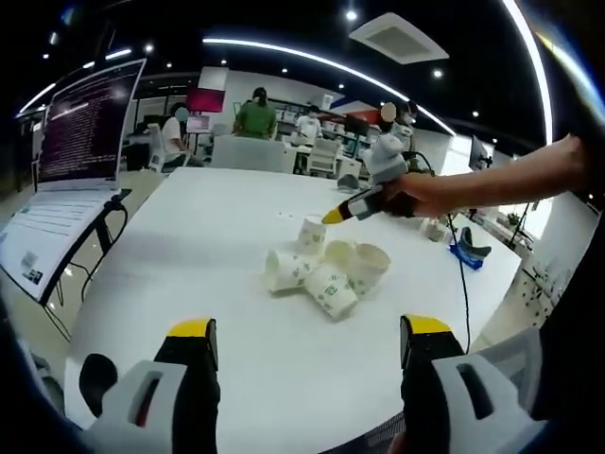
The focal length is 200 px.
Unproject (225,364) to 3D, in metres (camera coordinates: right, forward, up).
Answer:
(-0.111, 0.206, -0.186)

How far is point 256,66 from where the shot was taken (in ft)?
11.672

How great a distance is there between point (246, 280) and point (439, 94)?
513.6 centimetres

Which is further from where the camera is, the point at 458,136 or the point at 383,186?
the point at 458,136

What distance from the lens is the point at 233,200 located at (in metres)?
0.679

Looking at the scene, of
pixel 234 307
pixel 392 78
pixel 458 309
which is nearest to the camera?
pixel 234 307

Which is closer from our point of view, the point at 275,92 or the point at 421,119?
the point at 275,92

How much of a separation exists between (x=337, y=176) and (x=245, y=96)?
10.137 feet

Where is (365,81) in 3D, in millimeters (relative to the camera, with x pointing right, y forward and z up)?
(1522, 4065, 3818)

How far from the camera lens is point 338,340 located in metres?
0.286

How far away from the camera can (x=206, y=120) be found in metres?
2.271

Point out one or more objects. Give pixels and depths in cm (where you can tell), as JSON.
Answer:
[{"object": "open-mouthed cup", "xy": [371, 266], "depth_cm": 33.0}, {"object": "white table", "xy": [189, 255], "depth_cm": 37.9}, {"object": "laptop", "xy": [66, 180]}]

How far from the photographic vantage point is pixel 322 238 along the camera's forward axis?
471 mm

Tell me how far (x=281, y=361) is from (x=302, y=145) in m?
3.523

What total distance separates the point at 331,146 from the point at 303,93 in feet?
9.059

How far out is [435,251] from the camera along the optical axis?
67.6 centimetres

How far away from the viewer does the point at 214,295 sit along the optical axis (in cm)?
31.0

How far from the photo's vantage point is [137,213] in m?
0.457
